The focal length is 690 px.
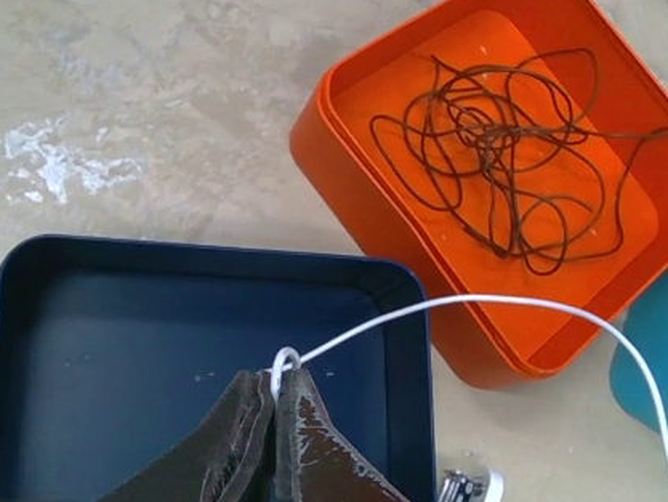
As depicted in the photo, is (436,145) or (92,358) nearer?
(92,358)

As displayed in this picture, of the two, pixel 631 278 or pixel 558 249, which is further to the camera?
pixel 558 249

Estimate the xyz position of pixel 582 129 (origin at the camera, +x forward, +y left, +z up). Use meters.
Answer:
(0.440, -0.156, 0.076)

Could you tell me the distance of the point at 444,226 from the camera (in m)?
0.393

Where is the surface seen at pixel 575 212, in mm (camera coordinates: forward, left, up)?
(425, -147, 23)

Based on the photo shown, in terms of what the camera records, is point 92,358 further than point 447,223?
No

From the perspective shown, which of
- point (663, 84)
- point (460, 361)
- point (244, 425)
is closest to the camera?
point (244, 425)

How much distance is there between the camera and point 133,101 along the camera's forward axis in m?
0.361

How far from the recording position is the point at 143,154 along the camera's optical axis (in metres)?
0.354

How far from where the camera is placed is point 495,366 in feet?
1.107

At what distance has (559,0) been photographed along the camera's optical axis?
415 millimetres

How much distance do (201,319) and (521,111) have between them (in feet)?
0.778

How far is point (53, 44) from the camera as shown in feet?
1.170

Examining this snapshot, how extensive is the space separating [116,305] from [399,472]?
158 millimetres

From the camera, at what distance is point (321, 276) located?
1.119ft

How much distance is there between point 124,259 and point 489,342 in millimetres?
175

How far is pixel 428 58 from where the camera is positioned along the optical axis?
0.423 m

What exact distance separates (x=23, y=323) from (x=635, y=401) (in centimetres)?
32.6

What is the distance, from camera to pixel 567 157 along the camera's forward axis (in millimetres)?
435

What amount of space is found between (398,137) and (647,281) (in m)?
0.155

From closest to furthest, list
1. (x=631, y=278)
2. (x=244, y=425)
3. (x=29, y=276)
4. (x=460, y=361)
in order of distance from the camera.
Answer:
1. (x=244, y=425)
2. (x=29, y=276)
3. (x=460, y=361)
4. (x=631, y=278)

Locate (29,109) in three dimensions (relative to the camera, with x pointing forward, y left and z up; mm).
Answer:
(343, 153, 71)
